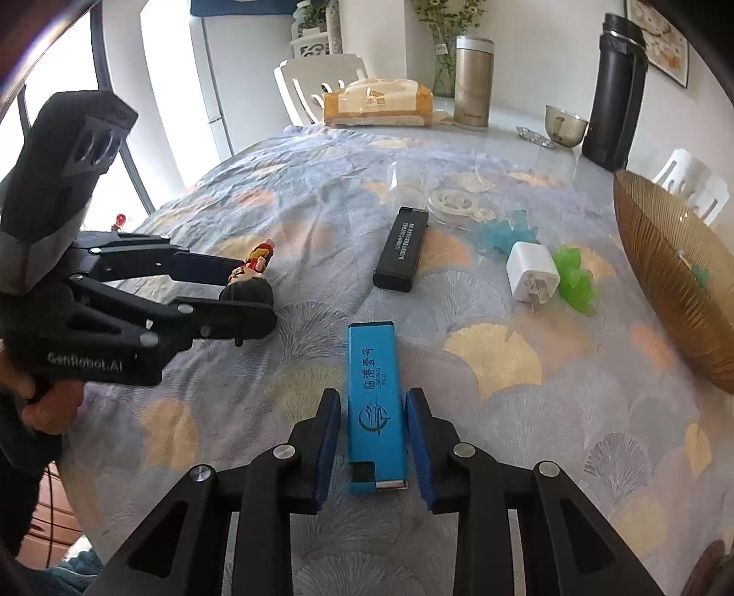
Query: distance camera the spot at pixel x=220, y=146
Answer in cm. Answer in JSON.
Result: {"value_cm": 79.1}
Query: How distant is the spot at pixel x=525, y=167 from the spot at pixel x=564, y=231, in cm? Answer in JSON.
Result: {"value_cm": 16.0}
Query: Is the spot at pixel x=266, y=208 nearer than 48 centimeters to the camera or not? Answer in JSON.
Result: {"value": true}
